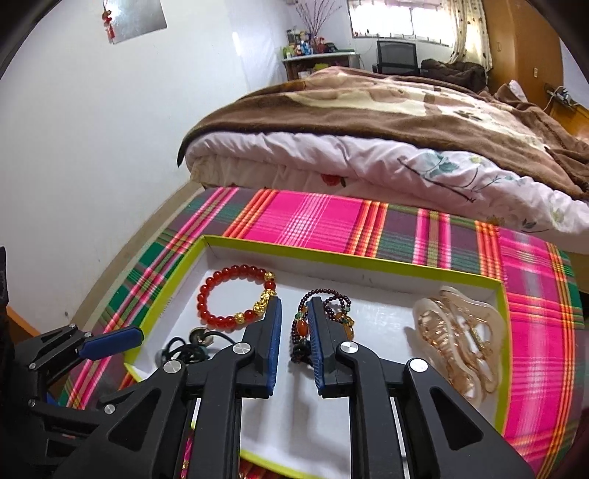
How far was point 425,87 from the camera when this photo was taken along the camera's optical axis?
99.6cm

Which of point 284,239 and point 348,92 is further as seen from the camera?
point 348,92

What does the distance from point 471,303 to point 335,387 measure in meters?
0.108

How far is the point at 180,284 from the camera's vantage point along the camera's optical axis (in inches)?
7.68

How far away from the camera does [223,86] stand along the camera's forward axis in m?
1.341

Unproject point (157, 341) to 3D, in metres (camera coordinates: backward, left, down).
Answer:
(-0.167, 0.124, 0.086)

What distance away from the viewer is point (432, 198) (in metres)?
0.407

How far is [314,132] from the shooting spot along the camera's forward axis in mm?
534

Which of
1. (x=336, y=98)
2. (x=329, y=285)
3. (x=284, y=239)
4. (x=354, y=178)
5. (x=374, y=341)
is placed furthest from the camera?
(x=336, y=98)

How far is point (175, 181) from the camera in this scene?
127.2cm

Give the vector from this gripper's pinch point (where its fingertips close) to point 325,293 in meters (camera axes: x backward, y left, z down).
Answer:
(-0.053, -0.026, 0.001)

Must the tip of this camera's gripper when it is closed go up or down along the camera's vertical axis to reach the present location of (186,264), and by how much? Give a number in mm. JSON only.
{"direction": "up", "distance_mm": 20}

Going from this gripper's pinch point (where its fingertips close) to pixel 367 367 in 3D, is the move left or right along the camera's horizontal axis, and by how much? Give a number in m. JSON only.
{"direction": "right", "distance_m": 0.024}

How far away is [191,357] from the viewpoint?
0.479ft

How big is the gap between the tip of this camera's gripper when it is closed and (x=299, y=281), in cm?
6.6

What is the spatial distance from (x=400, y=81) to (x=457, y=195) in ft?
4.393

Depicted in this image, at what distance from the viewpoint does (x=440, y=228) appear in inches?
8.11

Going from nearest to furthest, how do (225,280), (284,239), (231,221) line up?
(225,280) < (284,239) < (231,221)

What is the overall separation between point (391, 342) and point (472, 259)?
124mm

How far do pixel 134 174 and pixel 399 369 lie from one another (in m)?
1.390

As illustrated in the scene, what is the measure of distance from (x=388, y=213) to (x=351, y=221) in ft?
0.150

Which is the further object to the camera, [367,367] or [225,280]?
[225,280]

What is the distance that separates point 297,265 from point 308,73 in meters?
2.515

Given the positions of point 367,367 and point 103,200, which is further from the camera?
point 103,200

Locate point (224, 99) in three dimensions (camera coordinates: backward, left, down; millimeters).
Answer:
(-1399, 516, -1124)

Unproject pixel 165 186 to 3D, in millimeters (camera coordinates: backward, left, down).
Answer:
(-1216, 788, -375)

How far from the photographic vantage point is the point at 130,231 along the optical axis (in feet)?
3.480
